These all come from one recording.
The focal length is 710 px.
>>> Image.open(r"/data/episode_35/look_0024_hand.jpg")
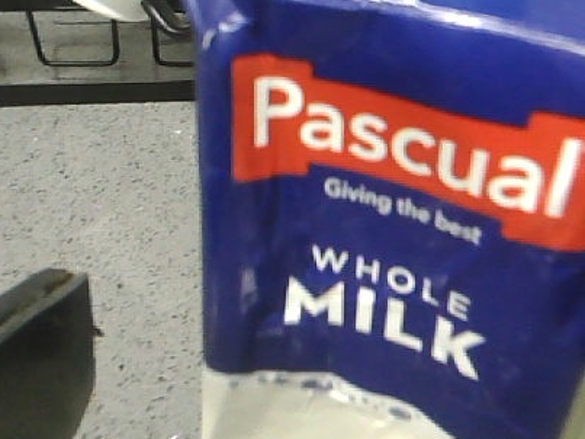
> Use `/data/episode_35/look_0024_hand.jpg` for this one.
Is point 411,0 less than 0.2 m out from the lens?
yes
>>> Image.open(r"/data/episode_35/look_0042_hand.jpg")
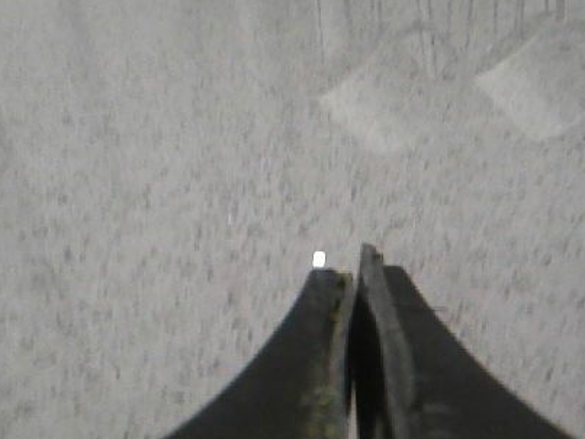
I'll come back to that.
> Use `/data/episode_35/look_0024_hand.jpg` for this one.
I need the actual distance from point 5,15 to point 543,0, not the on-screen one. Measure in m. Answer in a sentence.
The Euclidean distance from point 5,15 to point 543,0 measures 0.473 m.
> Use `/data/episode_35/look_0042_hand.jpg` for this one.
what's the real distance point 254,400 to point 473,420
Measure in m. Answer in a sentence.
As the crow flies, point 254,400 to point 473,420 is 0.023 m.
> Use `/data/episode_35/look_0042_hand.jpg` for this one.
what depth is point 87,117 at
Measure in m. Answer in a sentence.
Judging by eye, point 87,117 is 0.372 m from the camera.
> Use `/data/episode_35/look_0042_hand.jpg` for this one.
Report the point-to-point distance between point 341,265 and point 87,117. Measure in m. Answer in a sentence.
The distance separating point 341,265 and point 87,117 is roughly 0.190 m.
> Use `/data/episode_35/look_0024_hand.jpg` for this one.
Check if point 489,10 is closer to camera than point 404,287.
yes
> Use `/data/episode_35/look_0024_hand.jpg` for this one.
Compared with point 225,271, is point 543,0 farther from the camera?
no
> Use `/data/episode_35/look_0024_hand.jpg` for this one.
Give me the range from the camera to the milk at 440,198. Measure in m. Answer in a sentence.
Looking through the camera, the milk at 440,198 is about 0.080 m away.
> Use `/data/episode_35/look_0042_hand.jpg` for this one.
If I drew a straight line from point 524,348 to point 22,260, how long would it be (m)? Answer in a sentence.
Point 524,348 and point 22,260 sit about 0.175 m from each other.
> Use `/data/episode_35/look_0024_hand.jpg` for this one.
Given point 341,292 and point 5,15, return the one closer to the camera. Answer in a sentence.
Between point 341,292 and point 5,15, the one that comes first in depth is point 341,292.
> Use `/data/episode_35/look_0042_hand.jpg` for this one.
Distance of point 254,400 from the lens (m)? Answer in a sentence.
The range from the camera to point 254,400 is 0.078 m.
